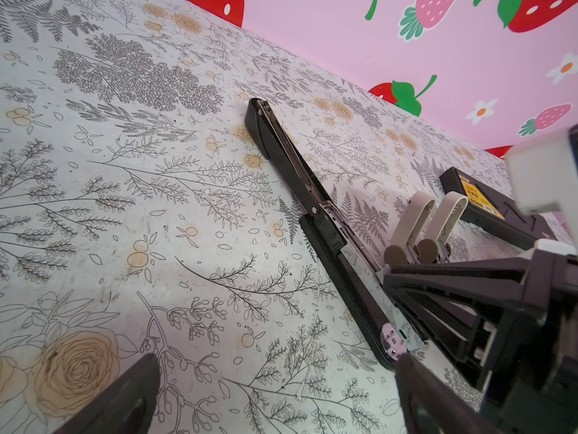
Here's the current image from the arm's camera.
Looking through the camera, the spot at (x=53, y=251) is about 14.7 cm away.
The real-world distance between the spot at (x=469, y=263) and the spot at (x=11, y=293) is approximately 28.3 cm.
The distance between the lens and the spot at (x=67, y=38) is 24.1 cm.
